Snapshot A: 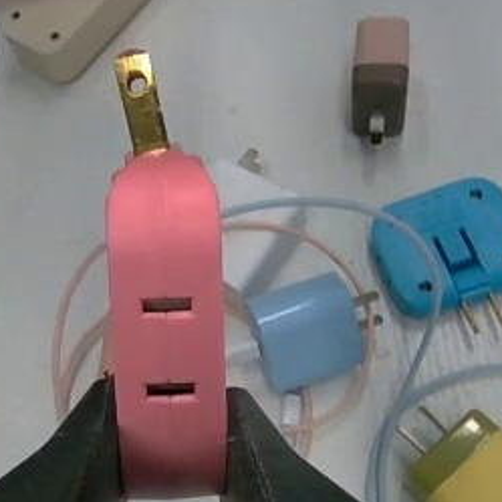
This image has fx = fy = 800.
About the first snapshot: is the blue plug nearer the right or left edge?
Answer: right
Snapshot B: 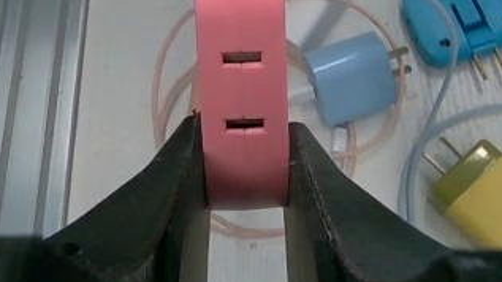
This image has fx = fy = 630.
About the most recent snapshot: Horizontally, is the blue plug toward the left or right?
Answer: right
